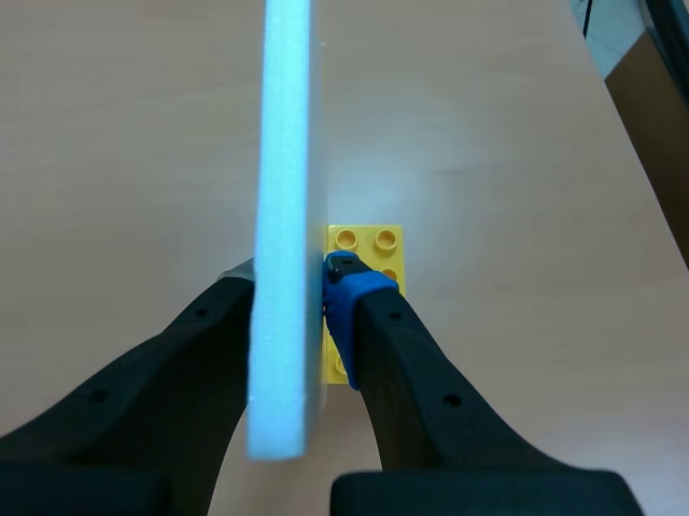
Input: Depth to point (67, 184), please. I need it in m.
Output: 0.224 m
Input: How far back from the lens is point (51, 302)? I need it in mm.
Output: 200 mm
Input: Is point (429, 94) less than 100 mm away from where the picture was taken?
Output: no
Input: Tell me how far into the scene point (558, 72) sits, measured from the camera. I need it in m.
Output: 0.292 m
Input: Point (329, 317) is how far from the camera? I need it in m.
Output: 0.112 m
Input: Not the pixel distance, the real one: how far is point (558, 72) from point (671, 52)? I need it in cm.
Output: 10.7 cm
